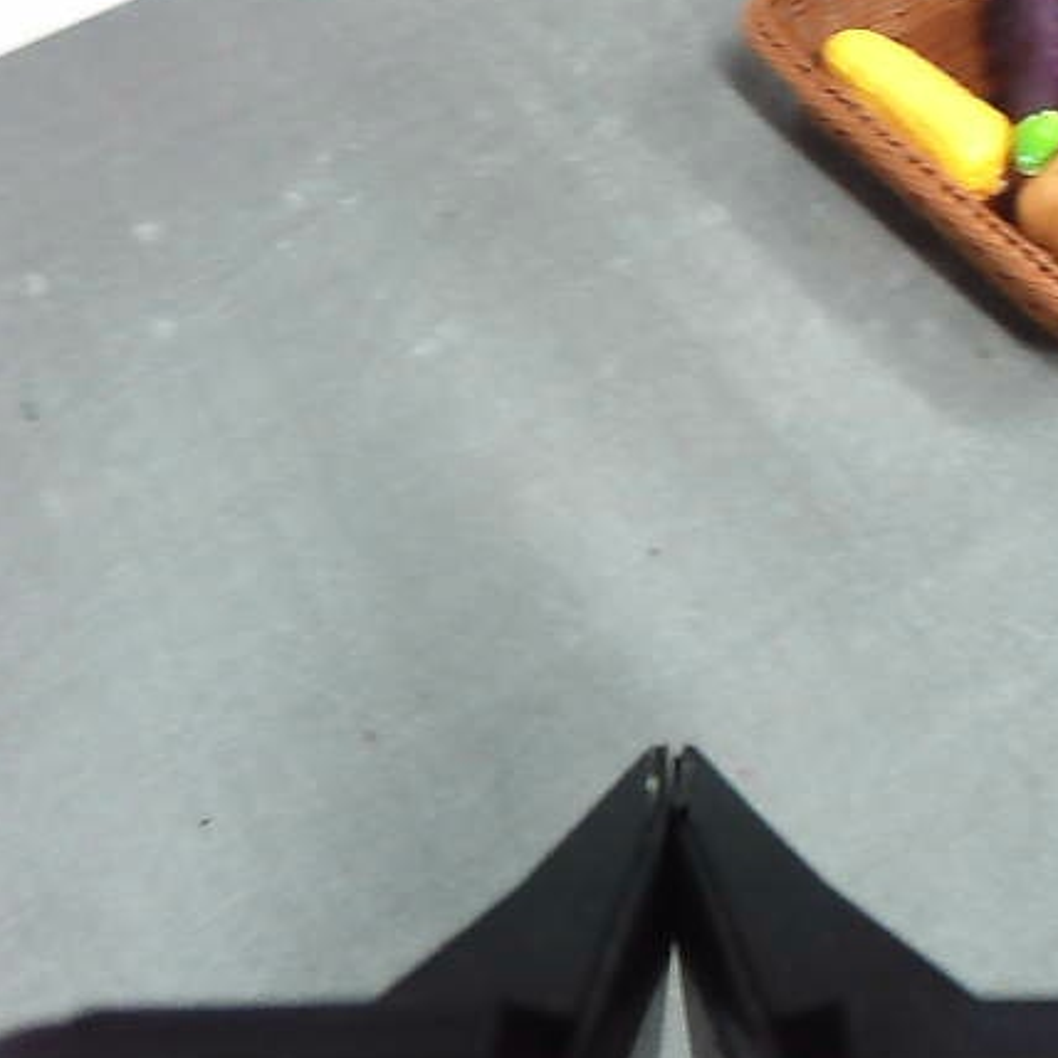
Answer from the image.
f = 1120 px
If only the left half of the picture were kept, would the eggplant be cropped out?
Yes.
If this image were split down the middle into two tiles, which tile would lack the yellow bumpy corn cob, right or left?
Left.
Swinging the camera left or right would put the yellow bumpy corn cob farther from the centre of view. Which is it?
Left.
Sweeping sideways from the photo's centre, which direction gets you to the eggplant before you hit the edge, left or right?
Right.
